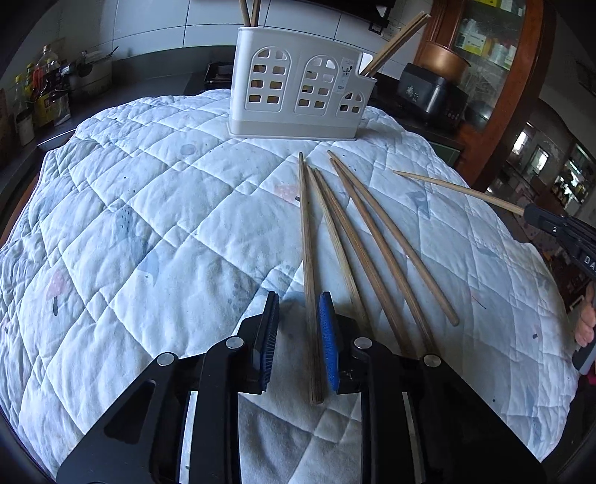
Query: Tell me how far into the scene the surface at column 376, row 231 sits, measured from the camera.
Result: 0.19 metres.
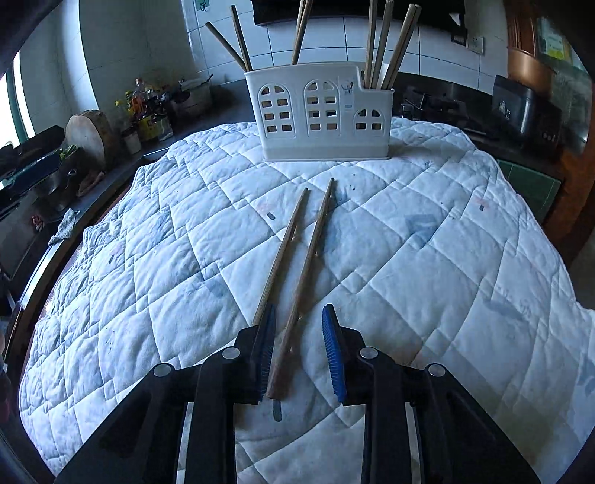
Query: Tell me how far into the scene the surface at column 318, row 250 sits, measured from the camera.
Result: 0.20 metres.
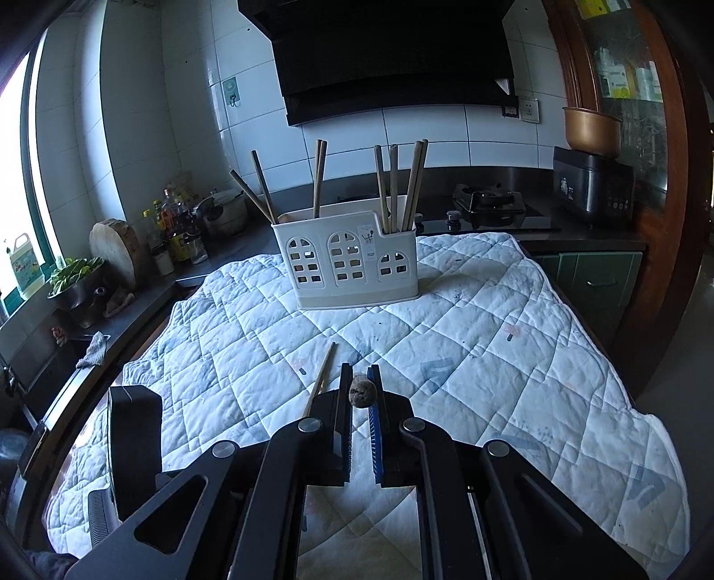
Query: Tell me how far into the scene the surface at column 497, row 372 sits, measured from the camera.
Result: 0.26 metres.
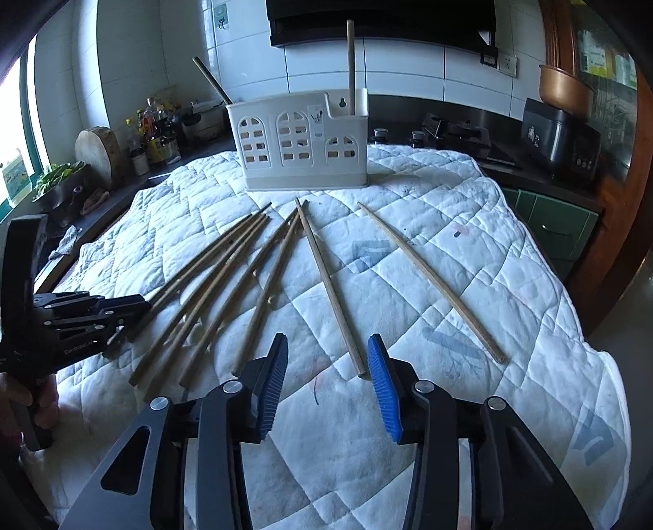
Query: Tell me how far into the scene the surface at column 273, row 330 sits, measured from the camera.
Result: 0.18 metres.
